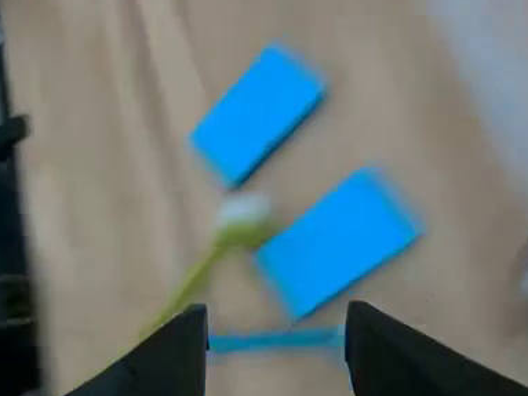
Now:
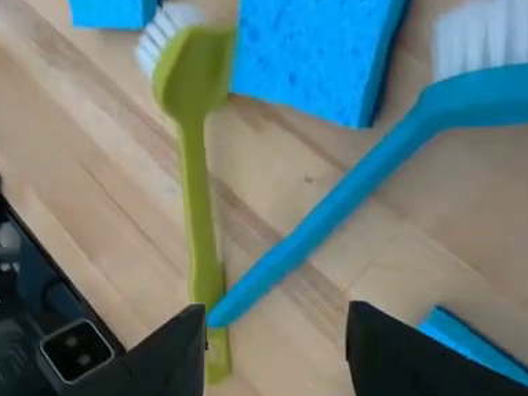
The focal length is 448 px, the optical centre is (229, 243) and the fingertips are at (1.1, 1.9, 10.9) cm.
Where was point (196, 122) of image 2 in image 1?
[226, 252]
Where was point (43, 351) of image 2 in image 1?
out of view
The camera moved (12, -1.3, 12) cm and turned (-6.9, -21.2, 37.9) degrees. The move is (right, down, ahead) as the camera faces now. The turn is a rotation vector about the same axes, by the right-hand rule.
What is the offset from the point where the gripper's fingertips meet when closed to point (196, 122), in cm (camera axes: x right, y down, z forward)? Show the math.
Same point in image 1: (226, 252)
Lens distortion: small
Corrected for the turn = (226, 252) rotated by (6.9, 21.2, -37.9) degrees = (376, 144)
Parallax in x = 376 - 196 = 180 px
Pixels from centre = 376 - 229 = 147 px
Depth = (focal length · move right - pixels from centre · move ahead) / parallax = (448 · 12 - 147 · 12) / 180 = (5376 - 1764) / 180 = 3612 / 180 = 20.1 cm
Right of the camera = (x - centre x) · depth / focal length = (196 - 229) · 20.1 / 448 = -1.5 cm
Down from the camera = (y - centre y) · depth / focal length = (122 - 243) · 20.1 / 448 = -5.4 cm
Offset = (right, down, depth) - fingertips = (-1.5, -5.4, 20.1) - (1.1, 1.9, 10.9) = (-2.6, -7.3, 9.2) cm
Between the fingers? no
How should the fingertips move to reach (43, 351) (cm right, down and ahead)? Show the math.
Same point in image 1: out of view, so can't triangulate
Depth by eye ≈ 32.4 cm
Right of the camera = (x - centre x) · depth / focal length = (43 - 229) · 32.4 / 448 = -13.5 cm
Down from the camera = (y - centre y) · depth / focal length = (351 - 243) · 32.4 / 448 = 7.8 cm
Offset = (right, down, depth) - fingertips = (-13.5, 7.8, 32.4) - (1.1, 1.9, 10.9) = (-14.6, 5.9, 21.5) cm
Between the fingers? no
